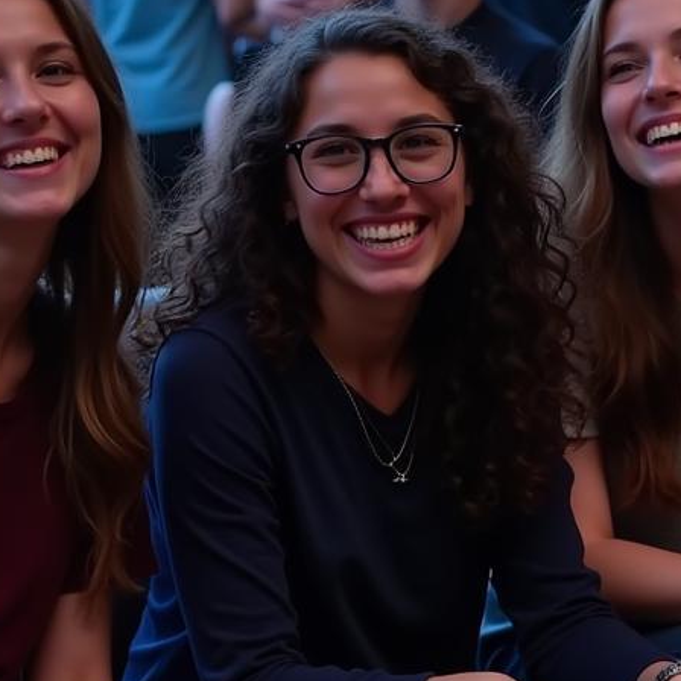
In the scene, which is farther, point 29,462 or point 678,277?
point 678,277

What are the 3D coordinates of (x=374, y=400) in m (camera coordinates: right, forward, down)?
(0.03, 2.21, 0.06)

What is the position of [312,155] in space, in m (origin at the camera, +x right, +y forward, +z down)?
(-0.03, 2.18, -0.17)

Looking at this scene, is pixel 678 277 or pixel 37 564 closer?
pixel 37 564

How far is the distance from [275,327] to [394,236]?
139mm

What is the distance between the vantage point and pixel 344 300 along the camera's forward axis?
87.0 inches

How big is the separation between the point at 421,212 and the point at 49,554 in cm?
47

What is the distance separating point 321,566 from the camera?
6.99 ft

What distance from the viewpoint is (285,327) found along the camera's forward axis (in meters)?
2.17

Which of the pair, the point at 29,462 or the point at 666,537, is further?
the point at 666,537

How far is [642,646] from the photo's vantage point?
86.8 inches

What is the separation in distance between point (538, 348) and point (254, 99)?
1.19 ft

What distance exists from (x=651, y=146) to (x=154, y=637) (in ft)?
2.37

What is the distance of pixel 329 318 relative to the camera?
222cm

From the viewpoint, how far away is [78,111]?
2065 mm

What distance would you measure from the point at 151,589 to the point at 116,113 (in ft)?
1.57

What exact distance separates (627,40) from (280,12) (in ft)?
7.49

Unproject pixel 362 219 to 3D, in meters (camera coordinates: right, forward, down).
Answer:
(0.02, 2.16, -0.11)

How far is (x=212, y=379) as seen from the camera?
2120 millimetres

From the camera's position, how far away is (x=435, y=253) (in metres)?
2.19

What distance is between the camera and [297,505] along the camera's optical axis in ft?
7.00
